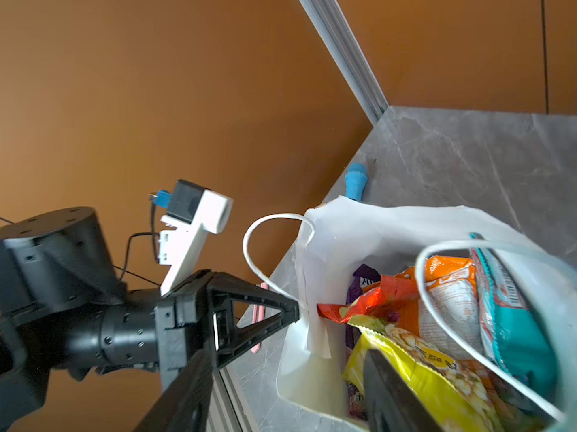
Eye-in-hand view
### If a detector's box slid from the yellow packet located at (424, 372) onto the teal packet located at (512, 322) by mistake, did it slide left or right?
right

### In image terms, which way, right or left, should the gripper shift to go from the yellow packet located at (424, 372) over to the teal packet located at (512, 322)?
right

